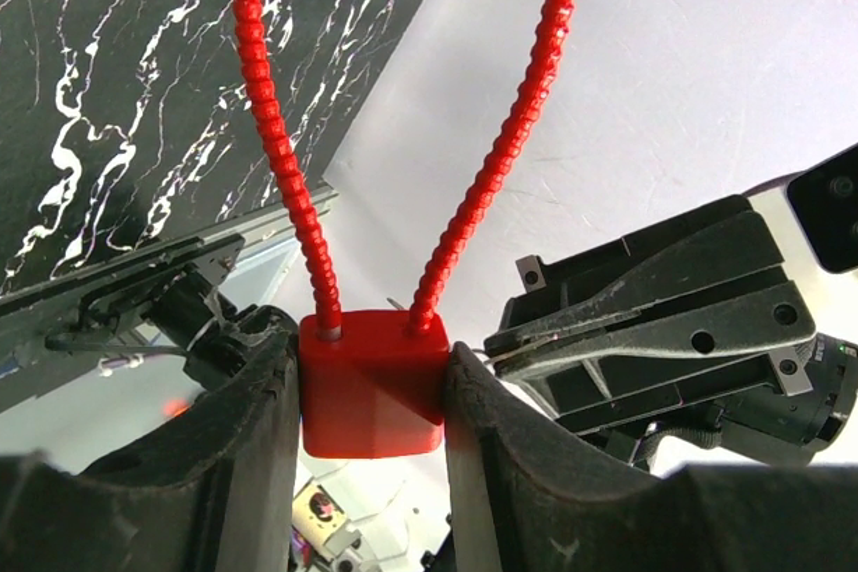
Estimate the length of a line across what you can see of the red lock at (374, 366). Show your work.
Actual size: about 3.5 cm
Endpoints: (374, 311), (374, 458)
Size in pixels = 458 - 311 = 147 px
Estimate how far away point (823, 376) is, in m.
0.28
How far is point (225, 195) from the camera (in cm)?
54.4
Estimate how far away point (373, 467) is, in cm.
51.8
